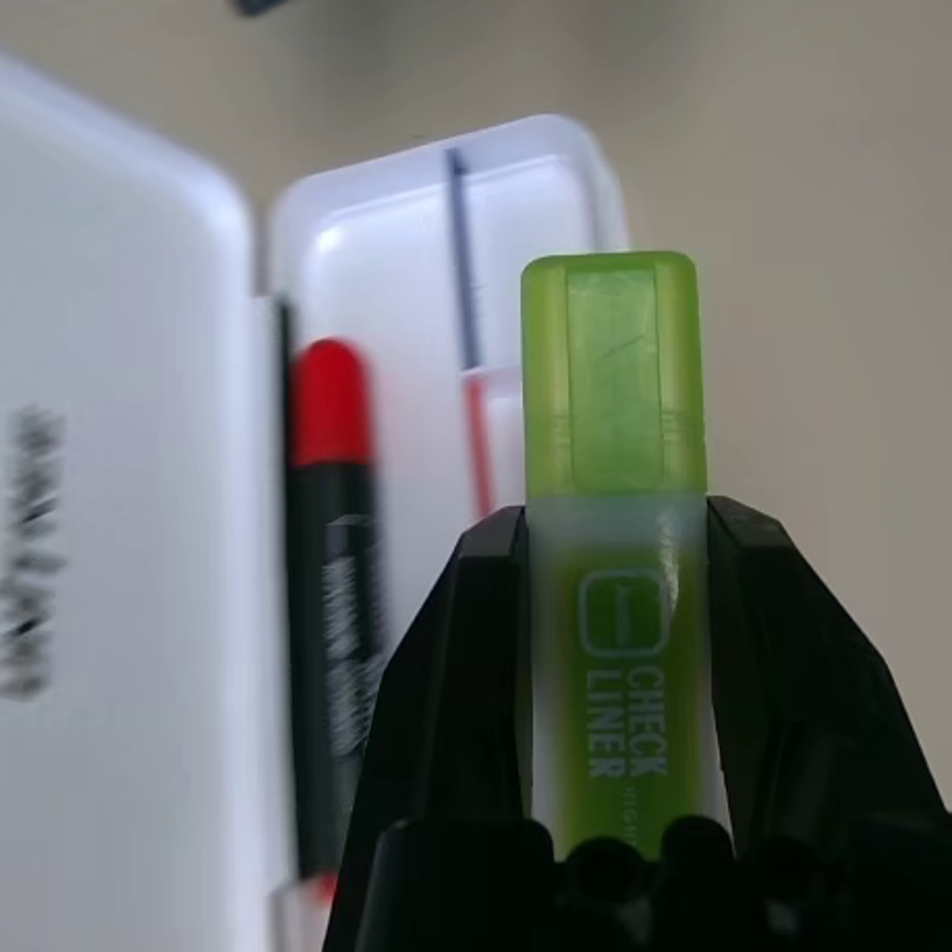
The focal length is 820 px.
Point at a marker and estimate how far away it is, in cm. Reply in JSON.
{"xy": [330, 488], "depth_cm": 17.7}
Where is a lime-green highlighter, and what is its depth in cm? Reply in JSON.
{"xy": [625, 762], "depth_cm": 10.3}
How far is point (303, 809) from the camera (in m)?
0.16
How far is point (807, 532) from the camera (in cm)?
16.9
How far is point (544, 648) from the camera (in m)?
0.10
